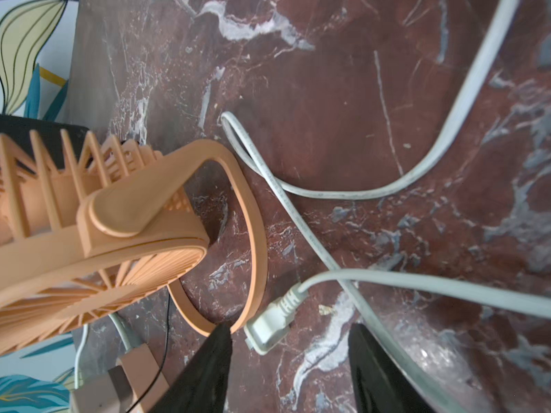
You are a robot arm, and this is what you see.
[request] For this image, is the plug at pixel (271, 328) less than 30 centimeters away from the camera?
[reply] yes
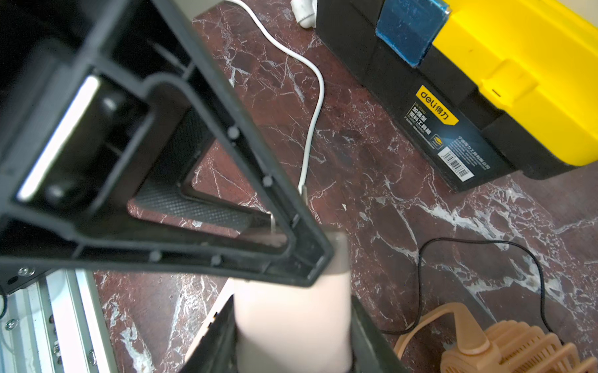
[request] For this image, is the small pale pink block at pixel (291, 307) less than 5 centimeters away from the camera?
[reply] no
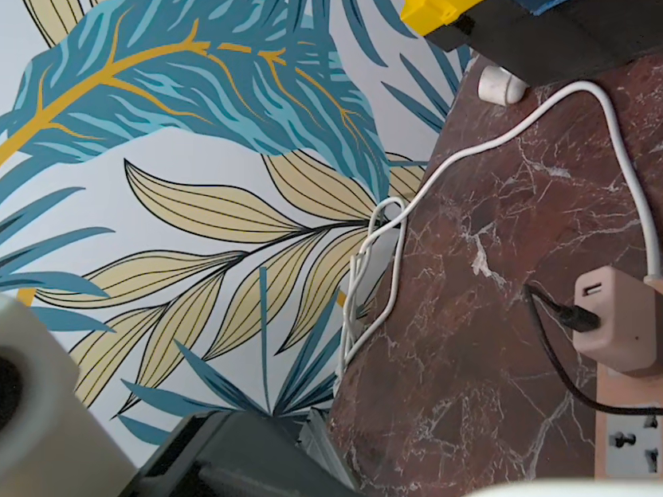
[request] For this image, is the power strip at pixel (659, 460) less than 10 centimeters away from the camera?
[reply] no
